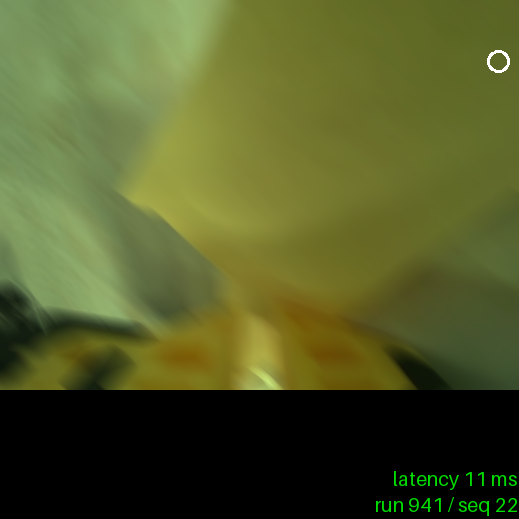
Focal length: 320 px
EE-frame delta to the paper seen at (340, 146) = Right by 15 mm, up by 54 mm, back by 8 mm.
